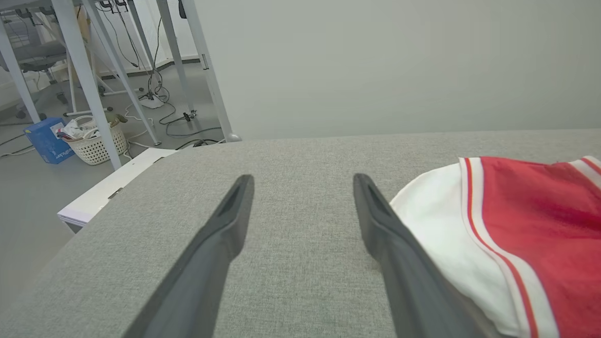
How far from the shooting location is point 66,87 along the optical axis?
191.7cm

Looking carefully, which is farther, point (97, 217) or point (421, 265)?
point (97, 217)

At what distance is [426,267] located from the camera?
6.3 cm

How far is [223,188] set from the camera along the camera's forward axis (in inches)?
11.72

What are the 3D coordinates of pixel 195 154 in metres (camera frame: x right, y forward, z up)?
(-0.169, 0.397, 0.023)

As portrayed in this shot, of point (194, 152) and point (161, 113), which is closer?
point (194, 152)

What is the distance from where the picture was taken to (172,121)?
144.7 cm

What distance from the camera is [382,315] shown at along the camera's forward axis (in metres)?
0.165

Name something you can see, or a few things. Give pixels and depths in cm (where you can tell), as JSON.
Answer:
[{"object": "blue box", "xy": [47, 139], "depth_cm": 111.2}, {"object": "bare table", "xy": [298, 153], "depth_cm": 34.5}, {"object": "white basket", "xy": [95, 143]}]

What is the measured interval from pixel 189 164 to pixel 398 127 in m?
0.456

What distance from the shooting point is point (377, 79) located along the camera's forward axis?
52.9 centimetres

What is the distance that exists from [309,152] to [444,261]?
0.211 meters

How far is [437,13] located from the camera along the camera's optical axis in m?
0.441

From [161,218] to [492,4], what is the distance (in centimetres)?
60.9

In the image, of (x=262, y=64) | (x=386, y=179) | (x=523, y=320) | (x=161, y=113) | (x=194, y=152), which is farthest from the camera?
(x=161, y=113)

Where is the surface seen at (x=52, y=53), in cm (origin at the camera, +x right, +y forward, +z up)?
(-176.4, 163.5, 82.2)

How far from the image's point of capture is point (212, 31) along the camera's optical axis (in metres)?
0.525

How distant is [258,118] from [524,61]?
22.05 inches
